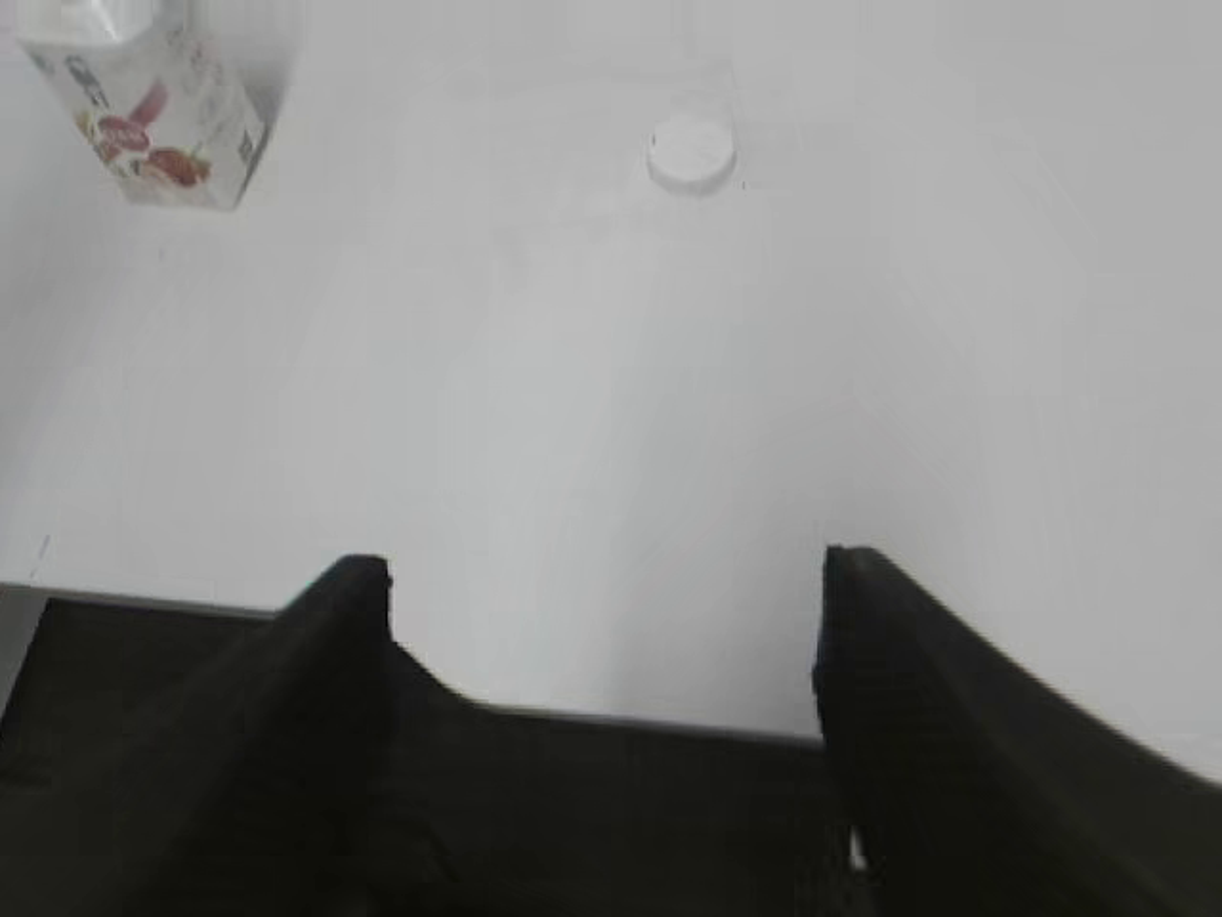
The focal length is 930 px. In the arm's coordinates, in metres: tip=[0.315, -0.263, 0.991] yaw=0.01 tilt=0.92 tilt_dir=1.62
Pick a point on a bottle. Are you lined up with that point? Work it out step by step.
Bottle: at (155, 106)
Where the gripper would land, going straight down: (629, 806)
Error right in the picture ≈ -0.184 m
Error up in the picture ≈ 0.260 m
Picture right, in the arm's axes = (cos(yaw), sin(yaw)) = (cos(0.01), sin(0.01)) = (1.000, 0.010)
Picture up, in the arm's axes = (-sin(yaw), cos(yaw)) = (-0.010, 1.000)
Move = error right × picture right + error up × picture up = -0.184 × (1.000, 0.010) + 0.260 × (-0.010, 1.000) = (-0.187, 0.258) m
Target = tip + move = (0.315, -0.263) + (-0.187, 0.258) = (0.128, -0.005) m
Distance to move = √((-0.187)² + 0.258²) = 0.319 m
Lined up (within 0.02 m)? 0.319 ≥ 0.02, so no
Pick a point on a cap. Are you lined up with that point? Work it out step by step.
Cap: at (688, 151)
Where the gripper would land, going straight down: (629, 806)
Error right in the picture ≈ 0.033 m
Error up in the picture ≈ 0.275 m
Picture right, in the arm's axes = (cos(yaw), sin(yaw)) = (cos(0.01), sin(0.01)) = (1.000, 0.010)
Picture up, in the arm's axes = (-sin(yaw), cos(yaw)) = (-0.010, 1.000)
Move = error right × picture right + error up × picture up = 0.033 × (1.000, 0.010) + 0.275 × (-0.010, 1.000) = (0.030, 0.275) m
Target = tip + move = (0.315, -0.263) + (0.030, 0.275) = (0.345, 0.012) m
Distance to move = √(0.030² + 0.275²) = 0.277 m
Lined up (within 0.02 m)? 0.277 ≥ 0.02, so no
